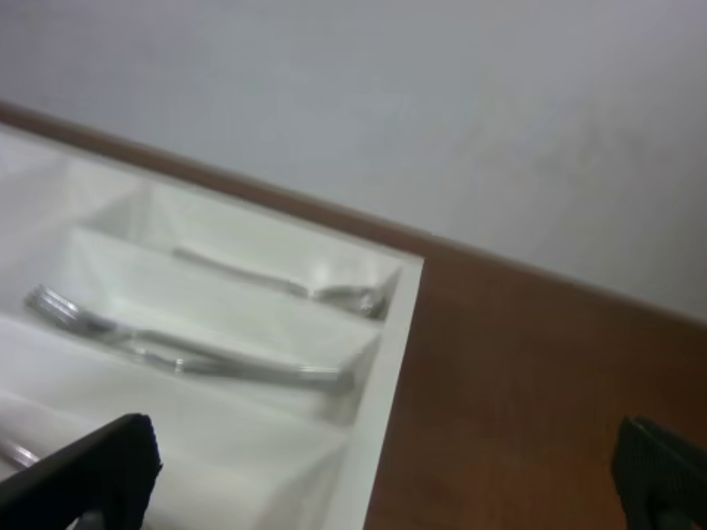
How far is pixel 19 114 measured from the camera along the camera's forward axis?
0.646m

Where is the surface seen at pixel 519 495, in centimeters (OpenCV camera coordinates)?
(10.7, 14.8, 30.0)

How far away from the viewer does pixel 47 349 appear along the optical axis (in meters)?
0.270

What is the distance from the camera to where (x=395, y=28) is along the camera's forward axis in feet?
1.739

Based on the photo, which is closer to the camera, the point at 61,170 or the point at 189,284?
the point at 189,284

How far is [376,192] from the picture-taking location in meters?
0.618

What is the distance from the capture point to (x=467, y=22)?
0.511 meters

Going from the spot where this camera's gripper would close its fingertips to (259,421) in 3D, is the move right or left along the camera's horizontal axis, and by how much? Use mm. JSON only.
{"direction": "left", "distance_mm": 55}

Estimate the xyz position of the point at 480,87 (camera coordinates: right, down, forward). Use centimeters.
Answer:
(14.6, -20.3, 53.7)

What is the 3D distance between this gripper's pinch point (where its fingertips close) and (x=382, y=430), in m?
0.177

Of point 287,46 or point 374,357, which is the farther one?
point 287,46

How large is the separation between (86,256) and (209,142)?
12.12 inches

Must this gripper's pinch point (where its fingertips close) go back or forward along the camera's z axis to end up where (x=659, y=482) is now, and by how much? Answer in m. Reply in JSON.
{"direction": "back", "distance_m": 0.018}

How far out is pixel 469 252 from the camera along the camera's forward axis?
606 millimetres

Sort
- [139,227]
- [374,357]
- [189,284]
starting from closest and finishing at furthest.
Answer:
[374,357] < [189,284] < [139,227]

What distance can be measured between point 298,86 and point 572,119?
32.4 cm

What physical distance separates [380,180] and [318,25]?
0.192 m

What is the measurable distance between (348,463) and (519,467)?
146 mm

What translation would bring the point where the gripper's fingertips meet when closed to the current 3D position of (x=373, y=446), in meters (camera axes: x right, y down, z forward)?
(0.006, 0.062, 0.157)

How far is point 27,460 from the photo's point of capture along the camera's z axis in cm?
25.1

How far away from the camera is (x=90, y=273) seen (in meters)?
0.371

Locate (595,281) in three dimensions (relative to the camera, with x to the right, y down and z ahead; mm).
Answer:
(318, 22, 608)

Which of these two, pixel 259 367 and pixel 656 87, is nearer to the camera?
pixel 259 367

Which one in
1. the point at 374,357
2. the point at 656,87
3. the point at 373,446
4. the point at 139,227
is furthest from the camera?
the point at 656,87

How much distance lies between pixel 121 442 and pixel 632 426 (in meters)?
0.092

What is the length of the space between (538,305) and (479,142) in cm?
20.5

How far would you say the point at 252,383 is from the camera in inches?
13.08
